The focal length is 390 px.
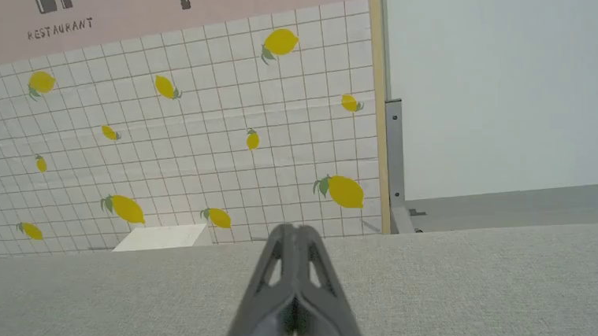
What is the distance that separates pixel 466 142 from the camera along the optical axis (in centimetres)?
102.7

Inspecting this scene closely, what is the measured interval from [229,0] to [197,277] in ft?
2.020

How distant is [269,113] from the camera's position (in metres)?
0.879

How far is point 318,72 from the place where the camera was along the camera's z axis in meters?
0.836

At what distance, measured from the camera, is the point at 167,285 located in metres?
0.382

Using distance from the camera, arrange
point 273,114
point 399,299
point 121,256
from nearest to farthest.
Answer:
point 399,299 → point 121,256 → point 273,114

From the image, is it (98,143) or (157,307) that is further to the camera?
(98,143)

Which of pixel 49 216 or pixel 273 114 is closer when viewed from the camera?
pixel 273 114

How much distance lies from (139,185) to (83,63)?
12.29 inches

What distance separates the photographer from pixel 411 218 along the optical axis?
110.6 centimetres

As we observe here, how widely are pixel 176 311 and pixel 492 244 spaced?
31.0cm

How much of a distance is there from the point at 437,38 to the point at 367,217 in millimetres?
449

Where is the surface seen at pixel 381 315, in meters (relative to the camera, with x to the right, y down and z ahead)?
(0.065, 0.116, 0.301)

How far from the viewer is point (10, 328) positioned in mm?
344

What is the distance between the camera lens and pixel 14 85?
918mm

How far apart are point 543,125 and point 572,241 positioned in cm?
72.4

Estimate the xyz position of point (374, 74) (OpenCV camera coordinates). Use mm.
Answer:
(155, -191, 825)

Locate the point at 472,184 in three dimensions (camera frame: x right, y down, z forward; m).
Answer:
(0.463, 0.046, 1.063)

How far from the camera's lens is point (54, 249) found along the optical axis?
109.9 cm

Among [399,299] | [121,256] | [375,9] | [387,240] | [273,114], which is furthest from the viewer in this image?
[273,114]

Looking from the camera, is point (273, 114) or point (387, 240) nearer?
point (387, 240)

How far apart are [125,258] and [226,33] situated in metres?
0.542

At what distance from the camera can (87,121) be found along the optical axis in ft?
3.065
